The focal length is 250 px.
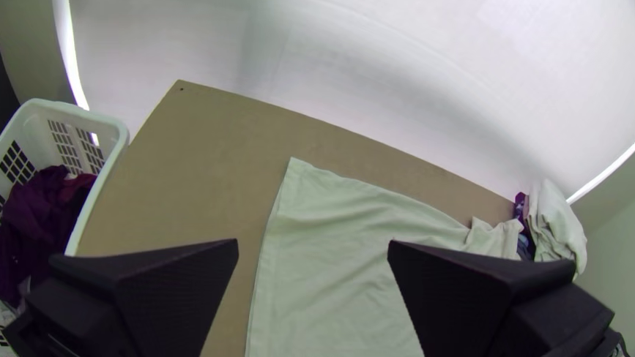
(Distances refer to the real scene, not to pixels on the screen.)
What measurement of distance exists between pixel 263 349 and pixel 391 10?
525mm

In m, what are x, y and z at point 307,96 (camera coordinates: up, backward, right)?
(0.171, -0.504, -0.021)

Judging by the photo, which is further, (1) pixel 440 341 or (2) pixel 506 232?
(2) pixel 506 232

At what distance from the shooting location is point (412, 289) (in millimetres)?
83

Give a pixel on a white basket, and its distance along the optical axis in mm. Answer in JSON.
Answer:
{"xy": [99, 178], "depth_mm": 277}

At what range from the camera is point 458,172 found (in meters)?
0.62

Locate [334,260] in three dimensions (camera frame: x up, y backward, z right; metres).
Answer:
(-0.114, -0.339, 0.024)

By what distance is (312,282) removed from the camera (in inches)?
12.23

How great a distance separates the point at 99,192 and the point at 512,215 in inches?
37.35

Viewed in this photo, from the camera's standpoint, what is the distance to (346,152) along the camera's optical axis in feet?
1.51

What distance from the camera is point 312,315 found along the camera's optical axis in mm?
287

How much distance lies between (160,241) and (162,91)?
1.306 feet

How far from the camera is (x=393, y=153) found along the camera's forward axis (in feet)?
1.66

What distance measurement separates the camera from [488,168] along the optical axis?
622 mm

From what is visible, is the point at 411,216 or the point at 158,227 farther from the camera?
the point at 411,216

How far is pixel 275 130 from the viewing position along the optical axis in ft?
1.41

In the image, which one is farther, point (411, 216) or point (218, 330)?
point (411, 216)

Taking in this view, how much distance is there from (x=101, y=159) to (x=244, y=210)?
38.0 centimetres
